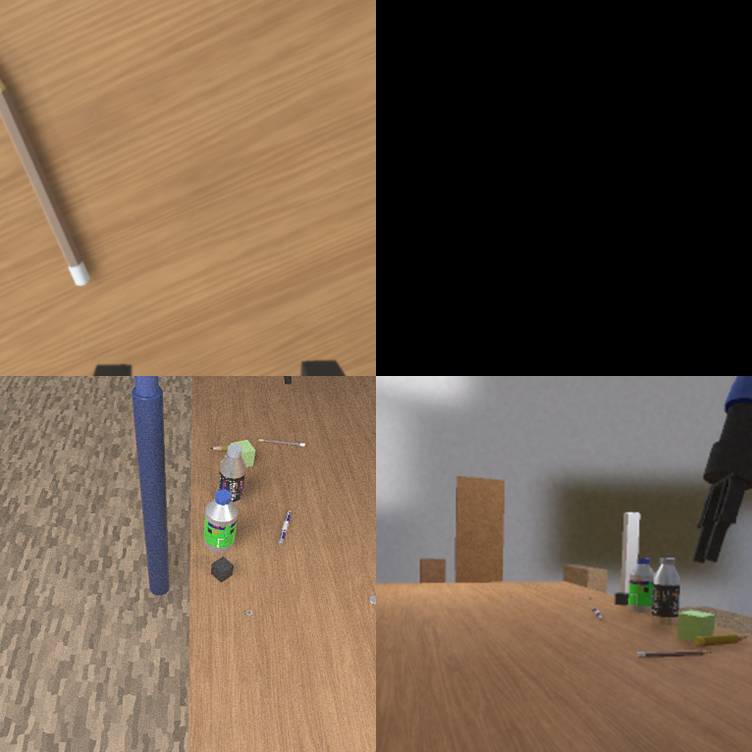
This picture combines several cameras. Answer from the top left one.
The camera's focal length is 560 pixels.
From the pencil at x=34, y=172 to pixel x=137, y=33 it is 77 mm.
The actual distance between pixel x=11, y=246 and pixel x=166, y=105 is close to 104 mm.
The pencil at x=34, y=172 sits 249 mm from the camera.
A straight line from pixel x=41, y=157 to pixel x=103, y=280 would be 76 mm long.
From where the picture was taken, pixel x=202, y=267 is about 295 mm away.
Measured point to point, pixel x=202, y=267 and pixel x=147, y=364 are 74 mm apart.
